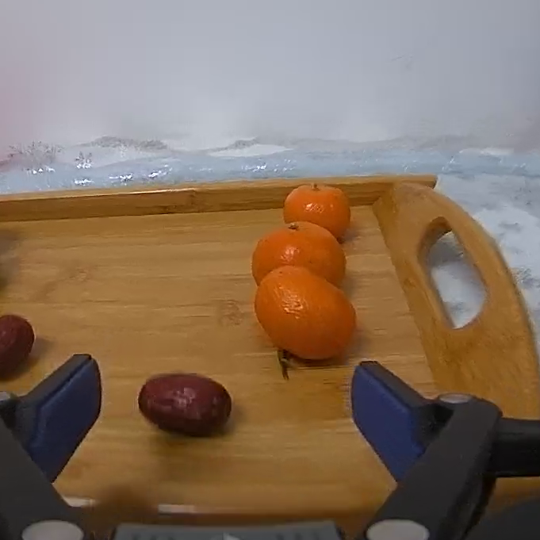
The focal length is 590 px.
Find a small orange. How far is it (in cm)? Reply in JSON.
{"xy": [307, 318], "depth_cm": 21.8}
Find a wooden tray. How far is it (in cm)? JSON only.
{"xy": [139, 281], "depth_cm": 30.8}
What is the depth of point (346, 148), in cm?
60.4
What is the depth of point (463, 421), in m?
0.087
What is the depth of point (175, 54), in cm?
67.7
